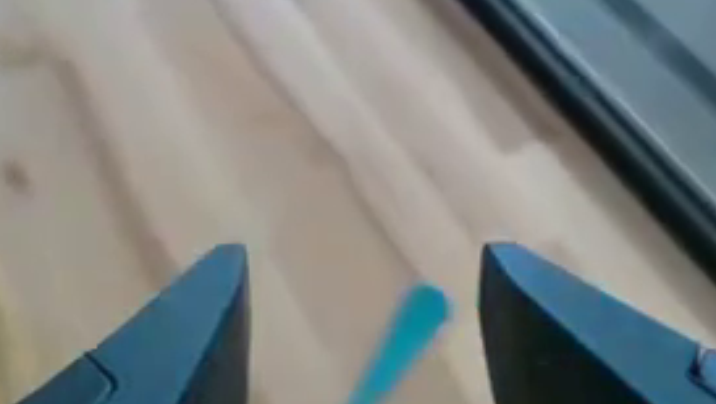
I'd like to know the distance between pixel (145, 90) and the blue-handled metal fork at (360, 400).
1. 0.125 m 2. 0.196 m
2
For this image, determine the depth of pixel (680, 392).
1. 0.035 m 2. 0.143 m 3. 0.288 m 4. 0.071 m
4
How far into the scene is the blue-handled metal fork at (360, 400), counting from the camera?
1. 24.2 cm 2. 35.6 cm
2
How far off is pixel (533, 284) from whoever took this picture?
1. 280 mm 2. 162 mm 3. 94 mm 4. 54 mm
3
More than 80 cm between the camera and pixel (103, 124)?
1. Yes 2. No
2
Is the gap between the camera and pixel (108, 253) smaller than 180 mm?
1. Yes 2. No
2
